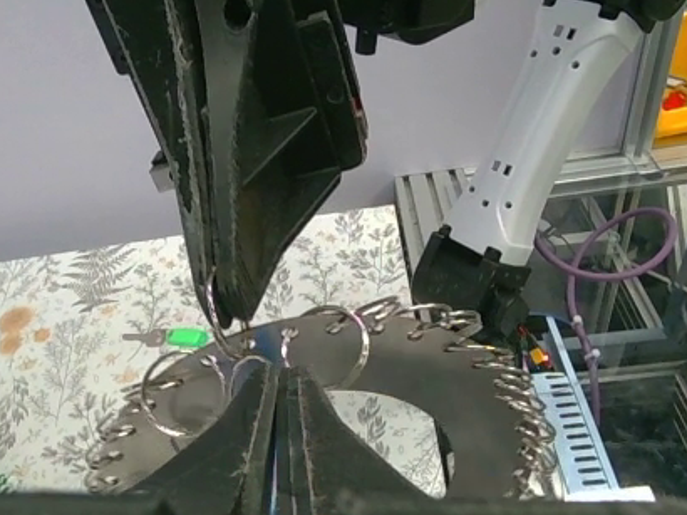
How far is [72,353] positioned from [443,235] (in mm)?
439

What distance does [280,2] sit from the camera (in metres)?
0.193

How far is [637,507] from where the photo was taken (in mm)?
34

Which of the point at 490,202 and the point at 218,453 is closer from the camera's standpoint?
the point at 218,453

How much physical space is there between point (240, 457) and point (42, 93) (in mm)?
790

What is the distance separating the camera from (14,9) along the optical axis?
696mm

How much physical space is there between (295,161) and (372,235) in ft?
1.935

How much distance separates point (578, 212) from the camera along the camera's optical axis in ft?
2.685

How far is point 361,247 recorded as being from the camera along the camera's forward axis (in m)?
0.788

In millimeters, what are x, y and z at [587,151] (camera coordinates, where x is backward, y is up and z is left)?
(-867, 134, -310)

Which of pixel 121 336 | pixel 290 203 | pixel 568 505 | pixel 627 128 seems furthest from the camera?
pixel 627 128

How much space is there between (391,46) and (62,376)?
52.4 centimetres

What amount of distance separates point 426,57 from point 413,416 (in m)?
0.418

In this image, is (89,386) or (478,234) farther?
(89,386)

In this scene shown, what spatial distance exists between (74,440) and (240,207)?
549 mm

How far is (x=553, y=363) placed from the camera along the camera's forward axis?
63.5cm

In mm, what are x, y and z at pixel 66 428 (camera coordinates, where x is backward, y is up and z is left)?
(-632, -173, 282)

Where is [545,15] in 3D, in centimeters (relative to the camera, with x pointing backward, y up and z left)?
(-50.2, 17.7, -14.8)

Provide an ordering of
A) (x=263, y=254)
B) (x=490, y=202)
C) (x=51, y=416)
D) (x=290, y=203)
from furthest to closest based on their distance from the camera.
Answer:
(x=51, y=416)
(x=490, y=202)
(x=290, y=203)
(x=263, y=254)

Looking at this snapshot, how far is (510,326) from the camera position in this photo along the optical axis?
54.6cm

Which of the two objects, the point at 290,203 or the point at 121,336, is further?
the point at 121,336

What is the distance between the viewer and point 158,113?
0.579ft

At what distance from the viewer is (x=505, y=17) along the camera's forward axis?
756 mm
